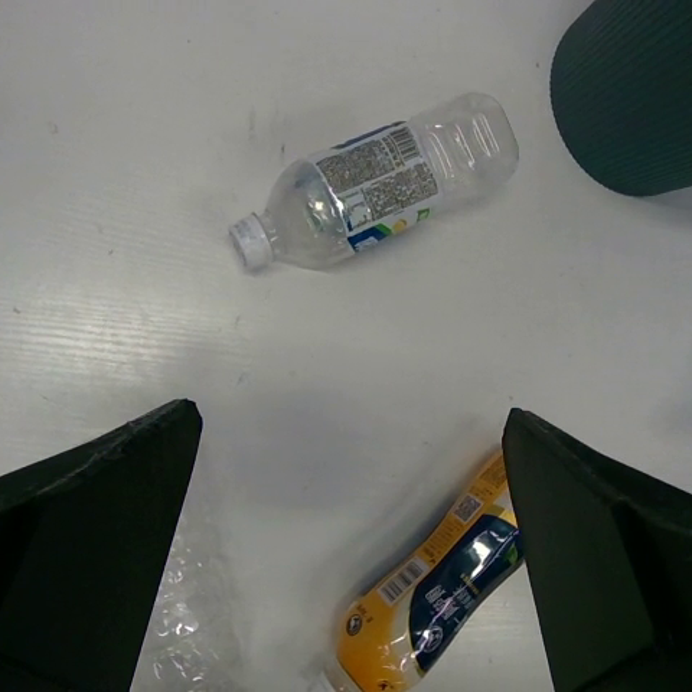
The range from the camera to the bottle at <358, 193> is 33.7 centimetres.
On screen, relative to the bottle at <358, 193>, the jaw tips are lower.
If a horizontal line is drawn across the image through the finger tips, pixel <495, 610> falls below it.
